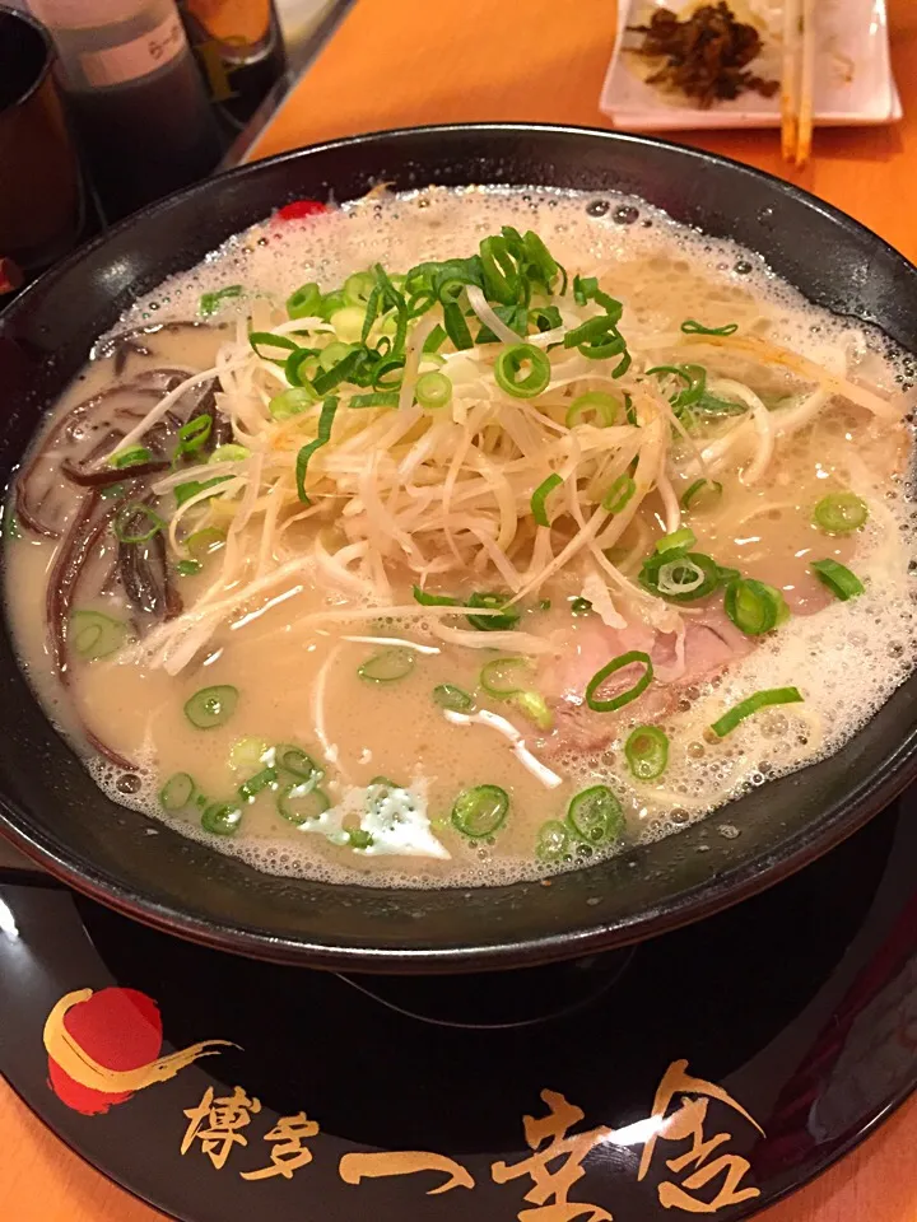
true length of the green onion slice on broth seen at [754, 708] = 2 centimeters
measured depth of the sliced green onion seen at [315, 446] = 36 centimeters
